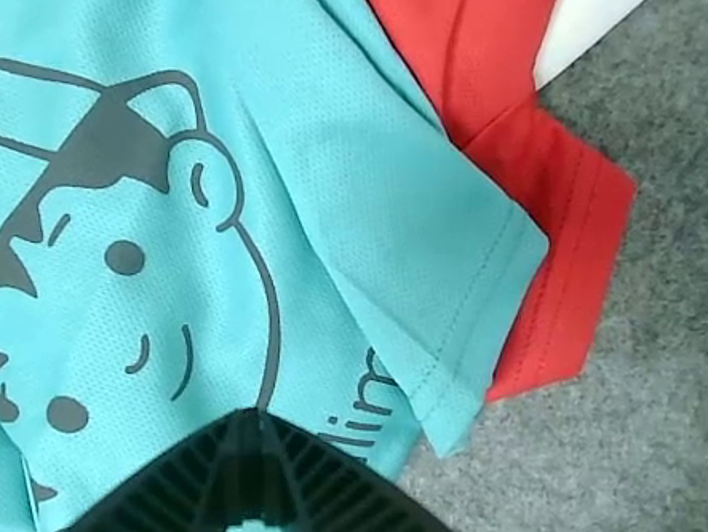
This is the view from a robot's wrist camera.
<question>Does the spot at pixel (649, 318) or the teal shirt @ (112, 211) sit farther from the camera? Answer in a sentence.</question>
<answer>I'd go with the spot at pixel (649, 318).</answer>
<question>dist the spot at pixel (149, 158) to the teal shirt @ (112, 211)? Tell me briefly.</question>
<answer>Estimated: 16mm.</answer>
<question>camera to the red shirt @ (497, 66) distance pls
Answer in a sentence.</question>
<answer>It's about 193mm away.</answer>
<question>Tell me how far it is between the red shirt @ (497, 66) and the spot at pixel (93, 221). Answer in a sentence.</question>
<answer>I get 111mm.</answer>
